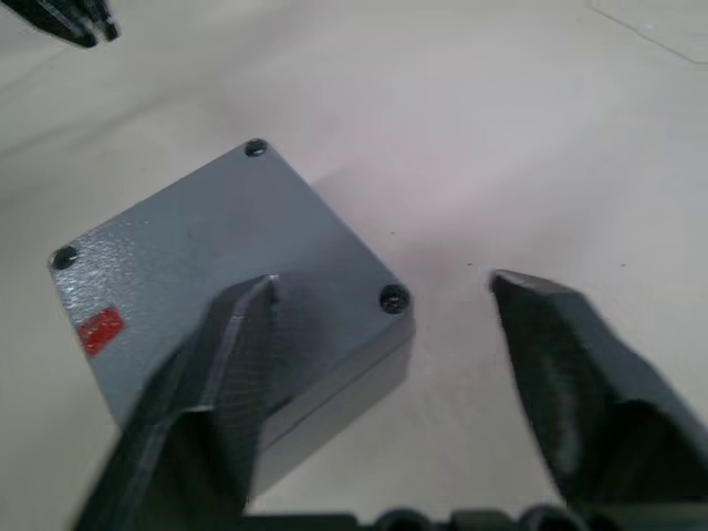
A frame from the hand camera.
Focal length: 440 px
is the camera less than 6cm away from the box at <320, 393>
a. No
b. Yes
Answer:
a
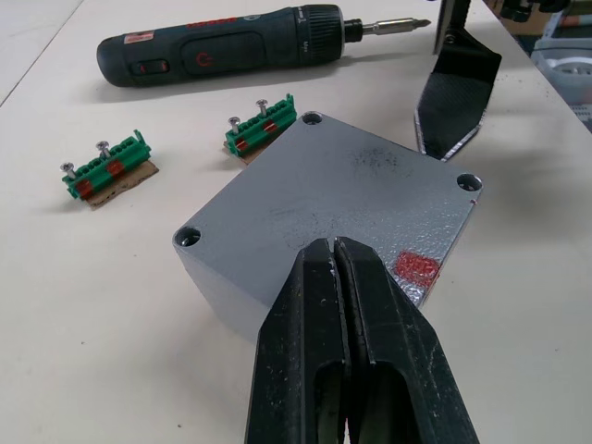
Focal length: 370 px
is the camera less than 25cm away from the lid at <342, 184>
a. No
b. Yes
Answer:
b
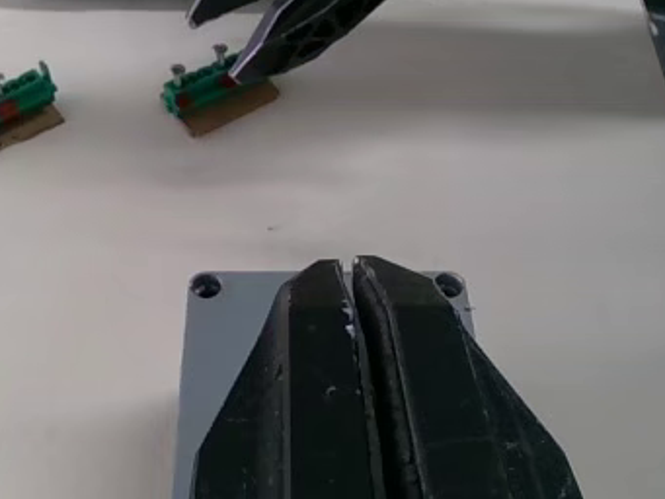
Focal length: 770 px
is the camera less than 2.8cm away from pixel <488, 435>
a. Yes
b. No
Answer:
b
